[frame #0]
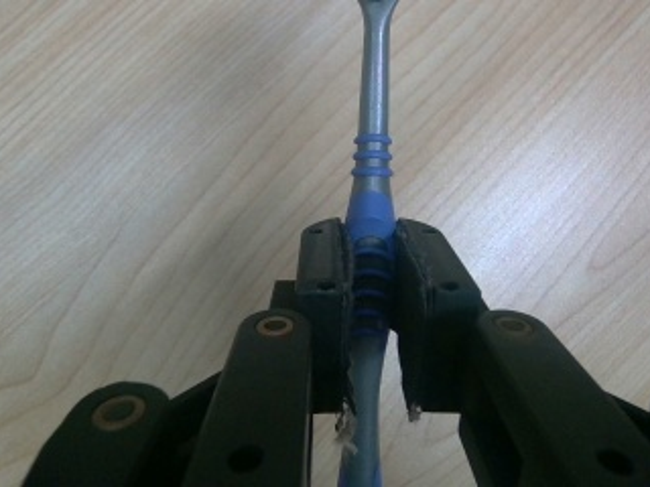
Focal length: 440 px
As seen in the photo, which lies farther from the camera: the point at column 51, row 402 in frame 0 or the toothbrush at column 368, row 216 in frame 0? The point at column 51, row 402 in frame 0.
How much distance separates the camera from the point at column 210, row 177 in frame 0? 15.5cm.
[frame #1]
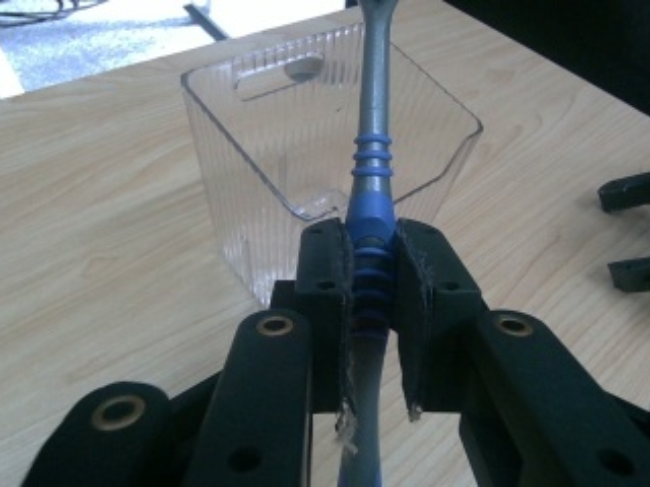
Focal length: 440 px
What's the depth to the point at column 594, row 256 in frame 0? 16.4cm.
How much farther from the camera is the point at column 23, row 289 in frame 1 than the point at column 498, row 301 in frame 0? 7.8cm.
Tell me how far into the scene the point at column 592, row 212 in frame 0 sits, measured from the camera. 16.4cm.
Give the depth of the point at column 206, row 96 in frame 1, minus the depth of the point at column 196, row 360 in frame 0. 4.1cm.
